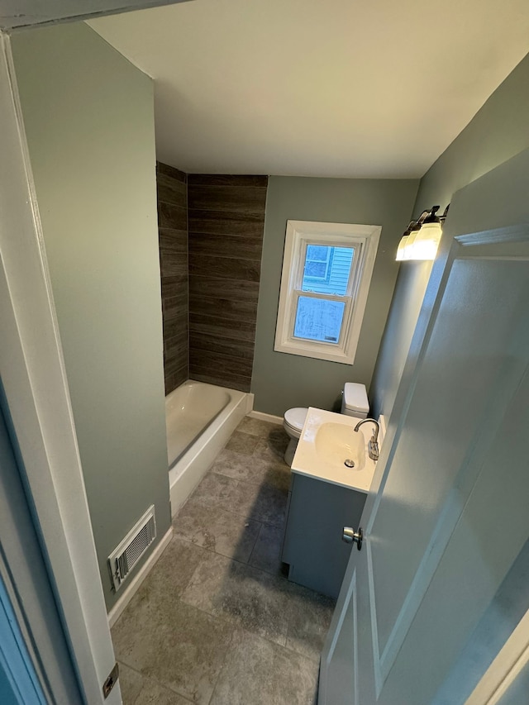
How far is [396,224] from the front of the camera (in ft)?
7.11

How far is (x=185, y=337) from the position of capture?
2996 millimetres

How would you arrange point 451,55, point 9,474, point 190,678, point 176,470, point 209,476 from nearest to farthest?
point 9,474
point 451,55
point 190,678
point 176,470
point 209,476

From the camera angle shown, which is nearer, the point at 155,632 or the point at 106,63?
the point at 106,63

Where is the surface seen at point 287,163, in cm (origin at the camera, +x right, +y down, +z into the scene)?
(16, -133, 193)

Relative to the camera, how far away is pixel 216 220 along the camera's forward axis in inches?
101

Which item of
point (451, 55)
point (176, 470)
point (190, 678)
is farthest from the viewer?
point (176, 470)

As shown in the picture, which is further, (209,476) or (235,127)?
(209,476)

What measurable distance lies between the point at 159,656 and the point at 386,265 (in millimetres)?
2779

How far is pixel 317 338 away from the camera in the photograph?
109 inches

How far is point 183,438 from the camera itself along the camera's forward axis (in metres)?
2.67

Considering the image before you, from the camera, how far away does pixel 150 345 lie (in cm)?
128

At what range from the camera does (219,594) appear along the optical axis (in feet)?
4.92

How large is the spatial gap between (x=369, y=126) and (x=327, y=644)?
2332 millimetres

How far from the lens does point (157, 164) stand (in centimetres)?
214

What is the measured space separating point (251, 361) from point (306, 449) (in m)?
1.52

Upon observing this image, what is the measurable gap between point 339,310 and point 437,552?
235 cm

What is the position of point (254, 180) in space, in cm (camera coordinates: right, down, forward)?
(-8, -148, 236)

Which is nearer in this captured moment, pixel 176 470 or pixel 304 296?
pixel 176 470

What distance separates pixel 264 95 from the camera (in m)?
1.09

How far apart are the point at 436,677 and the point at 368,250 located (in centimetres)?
240

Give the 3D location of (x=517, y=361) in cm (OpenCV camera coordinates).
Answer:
(32, 1, 35)

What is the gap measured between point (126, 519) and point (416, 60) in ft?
6.92
